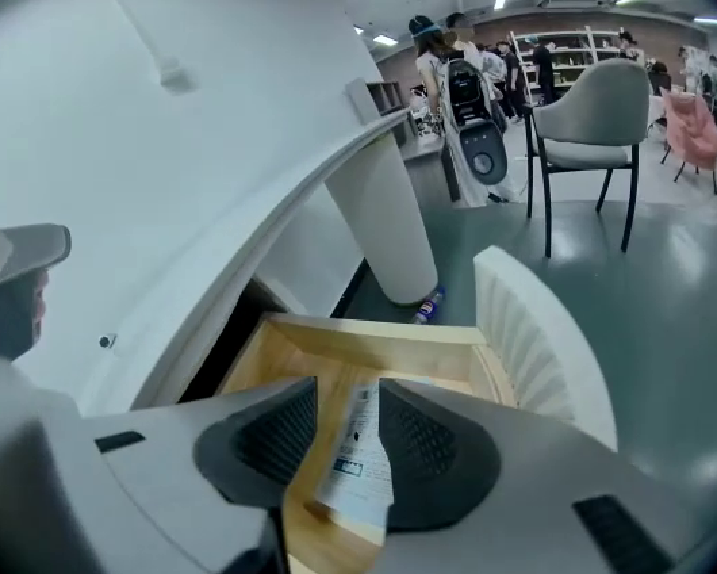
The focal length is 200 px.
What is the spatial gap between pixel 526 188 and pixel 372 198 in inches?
67.04

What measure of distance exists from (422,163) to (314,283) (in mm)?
1050

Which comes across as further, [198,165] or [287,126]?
[287,126]

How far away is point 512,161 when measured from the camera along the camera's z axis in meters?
1.786

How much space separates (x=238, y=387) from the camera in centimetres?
22.3

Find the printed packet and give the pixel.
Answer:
(356, 465)

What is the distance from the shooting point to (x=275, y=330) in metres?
0.277

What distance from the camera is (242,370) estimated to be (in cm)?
23.0

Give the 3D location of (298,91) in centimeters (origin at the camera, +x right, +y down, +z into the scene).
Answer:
(-30.2, -100.7, 77.4)

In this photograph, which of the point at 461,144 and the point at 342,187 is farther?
the point at 461,144

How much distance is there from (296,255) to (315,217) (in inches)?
8.26

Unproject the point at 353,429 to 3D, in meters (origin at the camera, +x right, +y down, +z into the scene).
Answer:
(-0.004, 0.167, 0.214)

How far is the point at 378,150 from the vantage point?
0.507 meters

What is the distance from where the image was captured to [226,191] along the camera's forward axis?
603 millimetres

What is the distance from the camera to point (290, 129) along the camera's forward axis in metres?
0.776

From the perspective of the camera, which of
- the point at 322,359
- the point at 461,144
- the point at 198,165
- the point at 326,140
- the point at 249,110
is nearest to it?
the point at 322,359

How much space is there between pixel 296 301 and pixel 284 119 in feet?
2.753

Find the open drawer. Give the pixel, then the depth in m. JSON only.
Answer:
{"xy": [374, 340], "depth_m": 0.191}

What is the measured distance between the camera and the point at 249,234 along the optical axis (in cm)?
13.5
